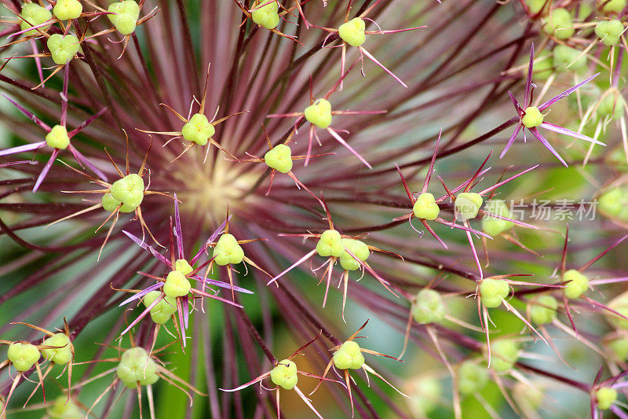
How wide is the star-shaped flower remnant at pixel (177, 282), so I know how far to open the claw?
22 mm.
What distance separates the star-shaped flower remnant at pixel (177, 282) from the camera?
(a) 78 mm
(b) 132 mm
(c) 224 mm
(d) 46 mm
b
Please compute the straight-line distance between the green seed pod at pixel (136, 368) and the star-shaped flower remnant at pixel (177, 282).
(a) 52 mm
(b) 21 mm
(c) 80 mm
(d) 33 mm
b
Tell me the distance from the viewpoint to the green seed pod at pixel (136, 368).
(a) 270 mm
(b) 145 mm
b
